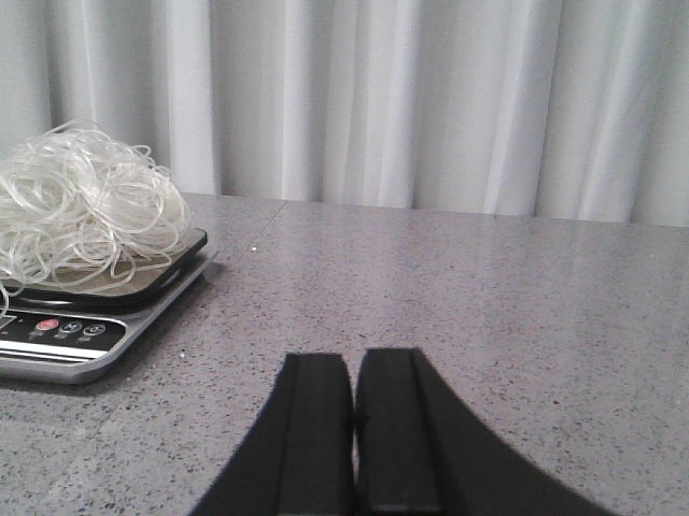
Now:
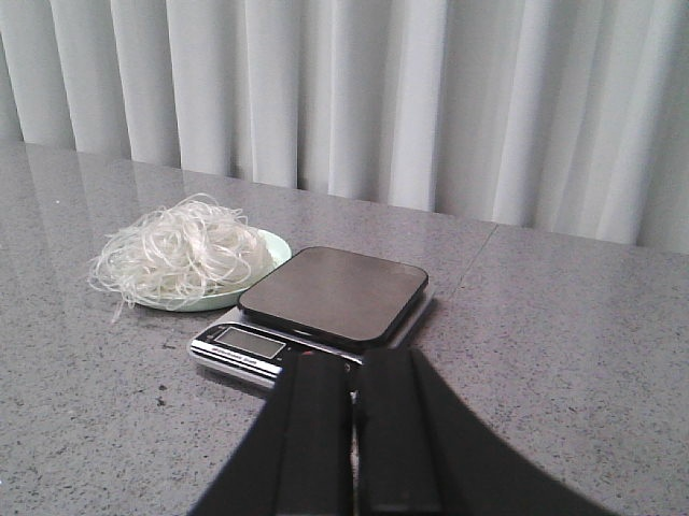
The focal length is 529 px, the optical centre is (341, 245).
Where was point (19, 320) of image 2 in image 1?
out of view
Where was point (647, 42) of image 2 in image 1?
[398, 15]
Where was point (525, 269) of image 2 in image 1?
[314, 233]
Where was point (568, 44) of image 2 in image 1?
[331, 19]
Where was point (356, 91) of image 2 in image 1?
[119, 68]
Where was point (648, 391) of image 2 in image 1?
[430, 312]
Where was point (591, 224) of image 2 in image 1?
[372, 194]
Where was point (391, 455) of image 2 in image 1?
on the gripper
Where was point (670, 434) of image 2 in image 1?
[452, 342]
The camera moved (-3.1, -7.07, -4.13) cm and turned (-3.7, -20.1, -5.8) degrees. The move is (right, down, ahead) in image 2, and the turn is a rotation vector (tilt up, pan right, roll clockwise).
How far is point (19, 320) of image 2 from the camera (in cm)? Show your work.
In image 1: out of view, so can't triangulate
Depth by eye ≈ 48.9 cm
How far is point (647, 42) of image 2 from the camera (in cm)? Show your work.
In image 1: (398, 15)
Lens distortion: small
Corrected for the turn = (398, 15) rotated by (3.7, 20.1, 5.8) degrees = (637, -39)
Parallax in y = -39 - 42 = -81 px
Pixels from centre = -39 - 245 = -284 px
Depth = (focal length * move down - pixels from centre * move ahead) / parallax = (529 * (-7.07) - (-284) * (-4.13)) / (-81) = (-3740.03 - 1172.92) / (-81) = -4912.95 / (-81) = 60.7 cm
